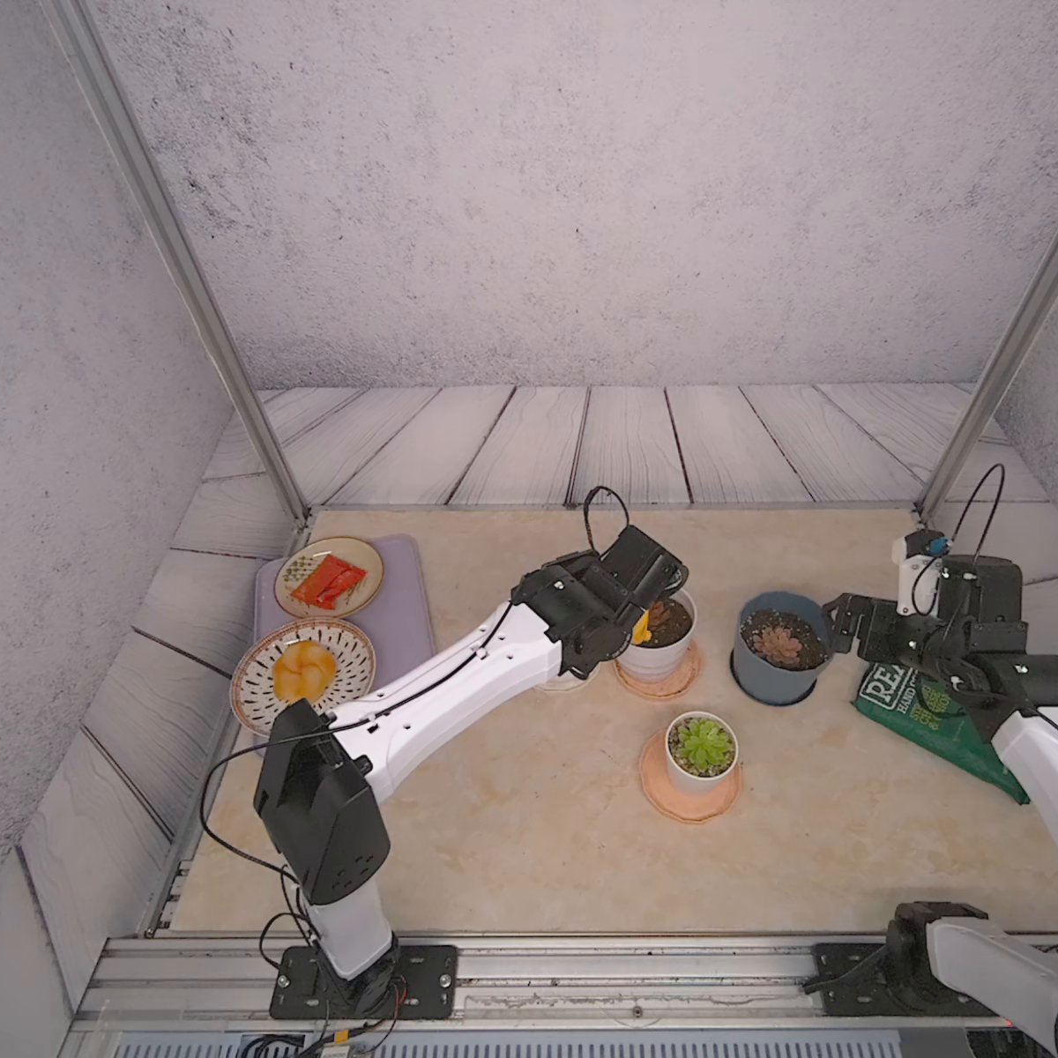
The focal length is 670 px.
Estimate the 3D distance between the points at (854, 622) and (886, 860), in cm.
34.3
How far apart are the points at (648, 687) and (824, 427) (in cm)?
54.6
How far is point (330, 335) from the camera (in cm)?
101.2
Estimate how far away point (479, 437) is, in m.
1.152
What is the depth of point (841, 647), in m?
0.724
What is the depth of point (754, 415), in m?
1.119
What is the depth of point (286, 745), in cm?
45.3
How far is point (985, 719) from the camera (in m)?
0.542
